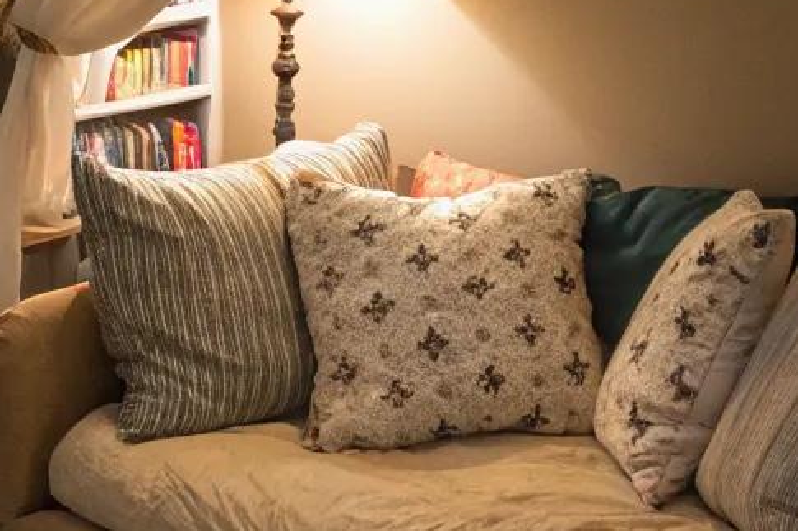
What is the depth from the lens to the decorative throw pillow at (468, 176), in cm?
386.5
